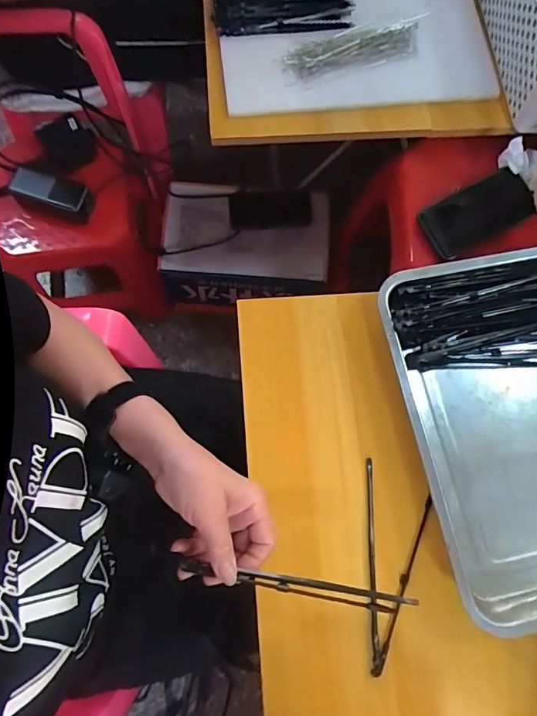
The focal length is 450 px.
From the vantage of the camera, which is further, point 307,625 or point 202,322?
point 202,322

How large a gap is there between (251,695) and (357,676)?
1.834 feet

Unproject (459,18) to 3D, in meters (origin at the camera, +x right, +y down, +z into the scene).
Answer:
(0.290, -0.515, 0.704)

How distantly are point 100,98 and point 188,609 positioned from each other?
802 mm

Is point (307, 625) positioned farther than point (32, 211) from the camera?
No

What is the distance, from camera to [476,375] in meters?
0.483

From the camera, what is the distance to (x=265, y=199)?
90.4cm

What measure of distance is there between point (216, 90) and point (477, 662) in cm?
71.0

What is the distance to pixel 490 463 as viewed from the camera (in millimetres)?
474

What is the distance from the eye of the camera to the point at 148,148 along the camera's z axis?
2.901 feet

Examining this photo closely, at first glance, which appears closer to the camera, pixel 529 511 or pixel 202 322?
pixel 529 511

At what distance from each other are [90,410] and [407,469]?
0.309 metres

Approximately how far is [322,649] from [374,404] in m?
0.234

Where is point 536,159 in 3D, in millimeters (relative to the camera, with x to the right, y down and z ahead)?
(360, -265, 619)

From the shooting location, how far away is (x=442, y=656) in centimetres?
40.7

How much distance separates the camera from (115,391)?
0.408 m

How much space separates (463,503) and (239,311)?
0.302 m

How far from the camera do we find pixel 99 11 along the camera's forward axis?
2.191 ft

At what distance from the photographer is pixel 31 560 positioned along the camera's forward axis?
298mm

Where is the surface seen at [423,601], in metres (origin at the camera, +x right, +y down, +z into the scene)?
(0.144, 0.226, 0.418)

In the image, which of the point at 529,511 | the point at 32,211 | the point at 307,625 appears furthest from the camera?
the point at 32,211

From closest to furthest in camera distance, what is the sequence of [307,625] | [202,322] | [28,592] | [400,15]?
1. [28,592]
2. [307,625]
3. [400,15]
4. [202,322]

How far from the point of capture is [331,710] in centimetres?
39.2
